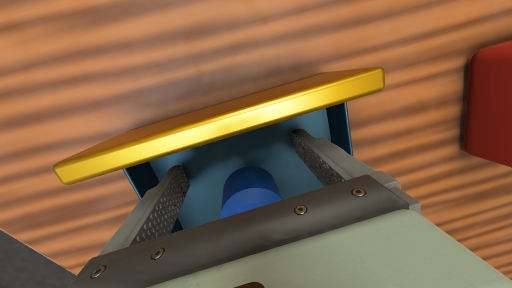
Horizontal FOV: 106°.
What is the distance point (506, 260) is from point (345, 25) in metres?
0.420

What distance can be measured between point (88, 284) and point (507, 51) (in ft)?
0.989

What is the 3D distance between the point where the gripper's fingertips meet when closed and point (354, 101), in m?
0.124

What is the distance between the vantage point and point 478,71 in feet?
0.591

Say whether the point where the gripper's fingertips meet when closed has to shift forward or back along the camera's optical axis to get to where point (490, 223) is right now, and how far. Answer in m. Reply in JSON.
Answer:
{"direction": "forward", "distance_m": 0.077}

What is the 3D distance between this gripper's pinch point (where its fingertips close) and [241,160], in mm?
8

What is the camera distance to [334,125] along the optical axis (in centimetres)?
17.8

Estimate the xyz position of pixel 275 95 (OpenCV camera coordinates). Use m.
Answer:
(0.010, -0.024, 0.096)

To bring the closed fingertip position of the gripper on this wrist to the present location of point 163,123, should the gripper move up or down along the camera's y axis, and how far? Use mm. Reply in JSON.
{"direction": "up", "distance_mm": 26}

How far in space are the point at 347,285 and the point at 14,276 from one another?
189.2cm

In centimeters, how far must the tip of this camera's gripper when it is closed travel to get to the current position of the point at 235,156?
0.7

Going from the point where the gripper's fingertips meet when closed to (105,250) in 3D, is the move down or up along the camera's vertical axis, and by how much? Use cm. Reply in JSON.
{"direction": "down", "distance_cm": 3.6}

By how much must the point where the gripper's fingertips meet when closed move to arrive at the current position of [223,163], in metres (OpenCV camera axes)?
(-0.017, 0.005, 0.006)

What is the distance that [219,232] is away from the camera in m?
0.067

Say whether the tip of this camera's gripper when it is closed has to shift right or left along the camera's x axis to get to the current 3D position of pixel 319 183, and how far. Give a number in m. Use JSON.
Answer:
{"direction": "right", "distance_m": 0.084}

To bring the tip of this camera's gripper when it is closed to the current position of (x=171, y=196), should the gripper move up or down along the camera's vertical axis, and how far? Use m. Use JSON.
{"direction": "down", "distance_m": 0.025}

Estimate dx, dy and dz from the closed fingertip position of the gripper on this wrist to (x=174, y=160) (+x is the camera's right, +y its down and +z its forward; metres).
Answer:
(-0.062, 0.002, 0.000)

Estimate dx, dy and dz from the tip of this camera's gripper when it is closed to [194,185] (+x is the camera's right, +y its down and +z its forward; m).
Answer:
(-0.046, 0.028, 0.010)

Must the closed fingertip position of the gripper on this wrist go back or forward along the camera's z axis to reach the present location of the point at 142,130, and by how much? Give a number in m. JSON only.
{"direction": "back", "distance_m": 0.068}

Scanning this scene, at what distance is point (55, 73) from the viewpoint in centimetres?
15.7
